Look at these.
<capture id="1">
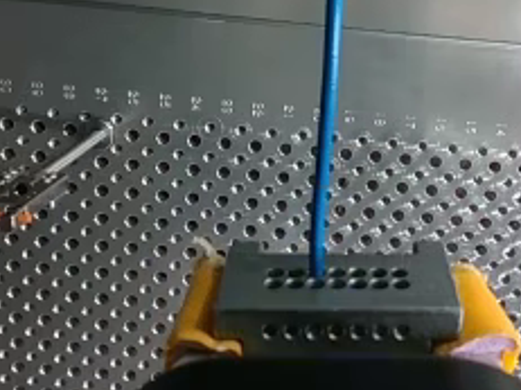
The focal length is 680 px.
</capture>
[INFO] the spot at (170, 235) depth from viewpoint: 19 in
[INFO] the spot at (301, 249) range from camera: 18 in
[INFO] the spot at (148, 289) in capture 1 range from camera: 19 in
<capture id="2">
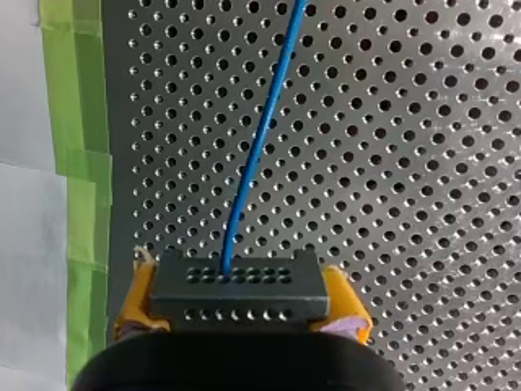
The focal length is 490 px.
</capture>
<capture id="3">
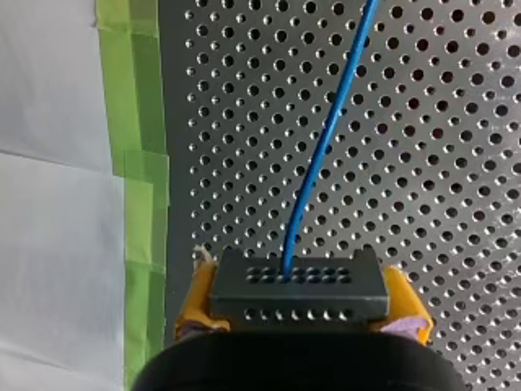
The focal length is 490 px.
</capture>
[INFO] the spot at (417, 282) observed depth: 16 in
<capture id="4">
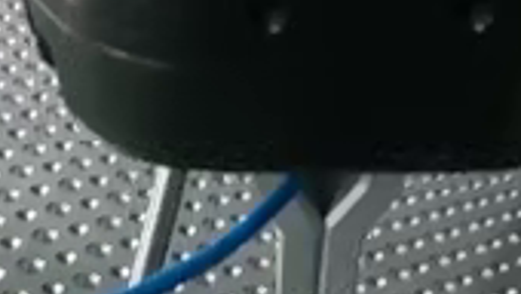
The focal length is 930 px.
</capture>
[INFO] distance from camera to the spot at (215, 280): 14 in
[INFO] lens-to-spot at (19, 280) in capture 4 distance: 12 in
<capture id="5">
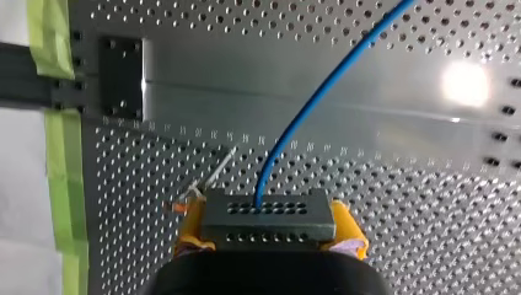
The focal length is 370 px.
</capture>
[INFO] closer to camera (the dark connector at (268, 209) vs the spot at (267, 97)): The dark connector at (268, 209)
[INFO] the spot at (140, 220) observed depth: 20 in
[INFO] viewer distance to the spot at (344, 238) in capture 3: 16 in
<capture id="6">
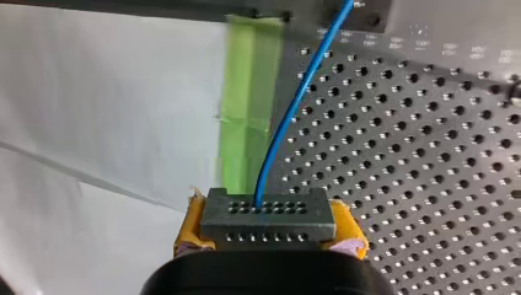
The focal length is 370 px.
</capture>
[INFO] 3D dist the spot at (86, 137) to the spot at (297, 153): 10 in
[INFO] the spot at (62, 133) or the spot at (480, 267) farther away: The spot at (62, 133)
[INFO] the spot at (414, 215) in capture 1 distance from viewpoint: 18 in
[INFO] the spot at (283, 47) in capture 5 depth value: 16 in
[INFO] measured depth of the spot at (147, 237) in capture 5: 20 in
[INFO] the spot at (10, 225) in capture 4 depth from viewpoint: 13 in
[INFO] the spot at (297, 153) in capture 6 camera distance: 14 in
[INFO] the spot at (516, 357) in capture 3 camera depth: 16 in
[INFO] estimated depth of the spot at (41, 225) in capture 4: 13 in
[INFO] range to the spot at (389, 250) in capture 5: 19 in
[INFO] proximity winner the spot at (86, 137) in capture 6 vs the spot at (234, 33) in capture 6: The spot at (234, 33) in capture 6
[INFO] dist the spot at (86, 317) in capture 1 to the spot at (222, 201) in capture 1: 5 in
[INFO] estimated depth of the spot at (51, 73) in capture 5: 18 in
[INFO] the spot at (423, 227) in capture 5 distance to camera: 18 in
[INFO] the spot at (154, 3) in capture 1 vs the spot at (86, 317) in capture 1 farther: The spot at (86, 317) in capture 1
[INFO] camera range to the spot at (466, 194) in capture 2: 15 in
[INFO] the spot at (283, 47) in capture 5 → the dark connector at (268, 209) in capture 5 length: 13 in
